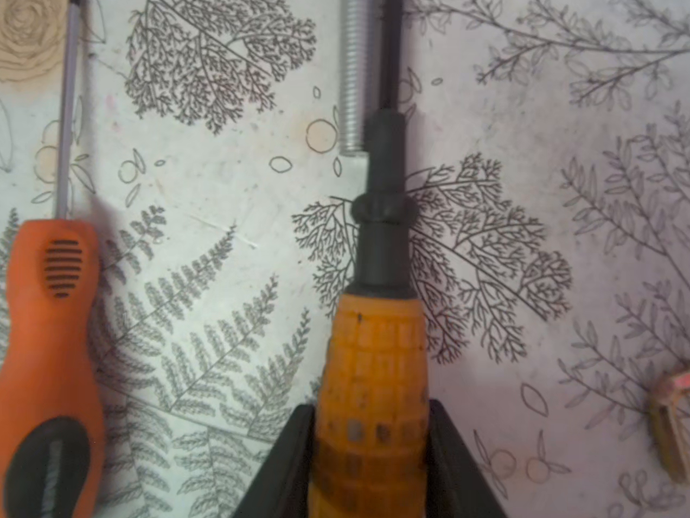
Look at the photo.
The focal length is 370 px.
Determine whether the gripper lies to the right or left of the orange-handled screwdriver at x=40, y=351 in image coordinates. Answer: right
Horizontally in the photo, is the path from the silver threaded bolt at x=355, y=41 to the orange-handled screwdriver at x=40, y=351 to the right or to the left? Answer: left
If the dark-shafted screwdriver at x=375, y=351 were picked up and set down at the orange-handled screwdriver at x=40, y=351, which way would it have moved across the image: left or right? Answer: left
Looking at this image, if the gripper moves 7.5 centimeters forward, will the fingertips travel beyond the silver threaded bolt at x=355, y=41? Yes or no? Answer: yes
